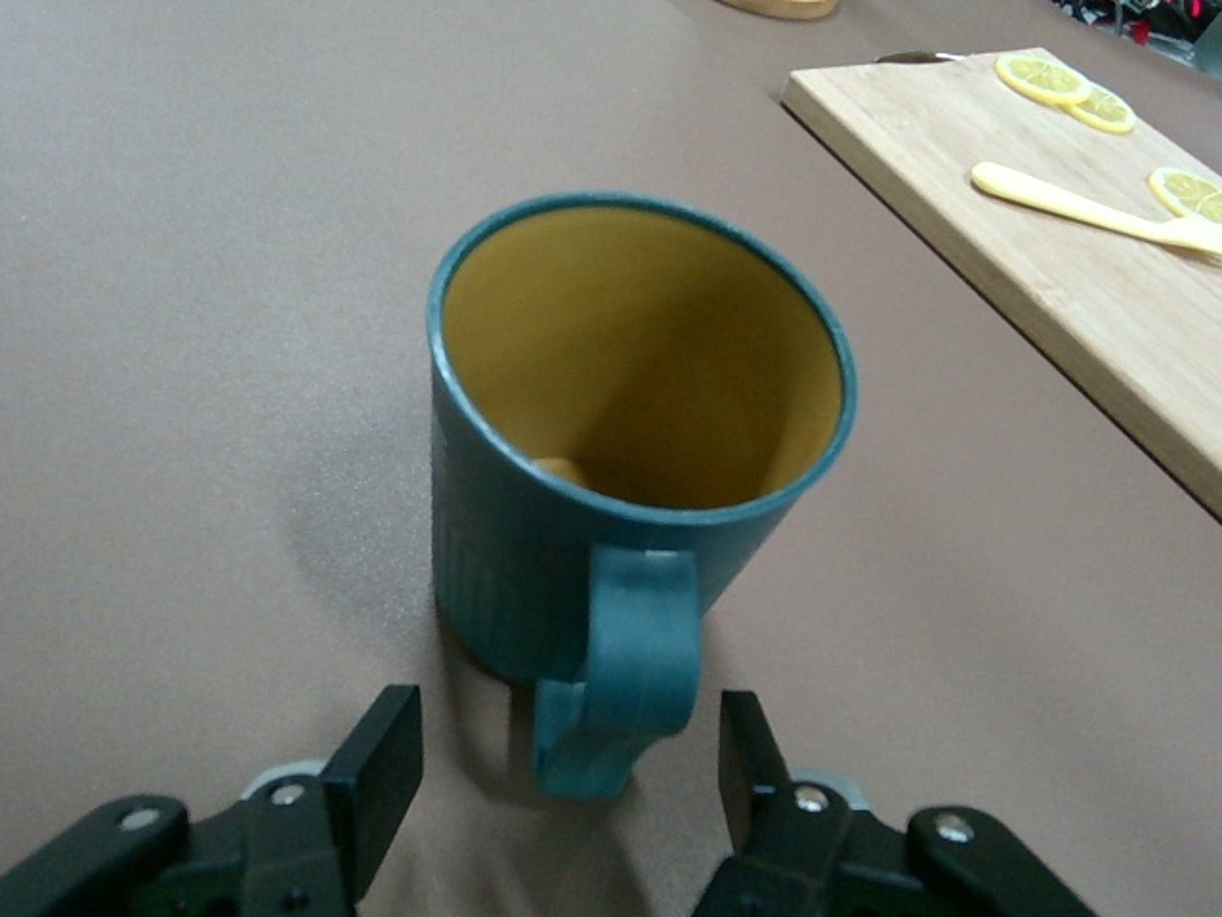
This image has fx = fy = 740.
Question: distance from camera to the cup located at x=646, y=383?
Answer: 20.0 centimeters

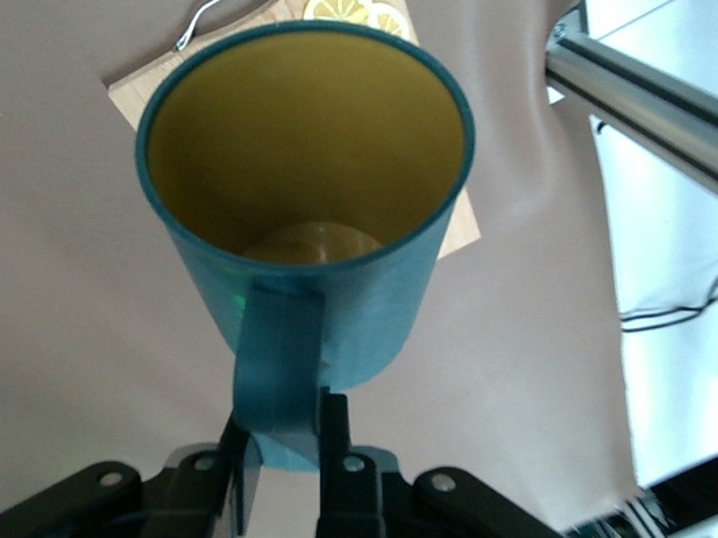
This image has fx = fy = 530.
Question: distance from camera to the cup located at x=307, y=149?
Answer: 19.1 centimeters

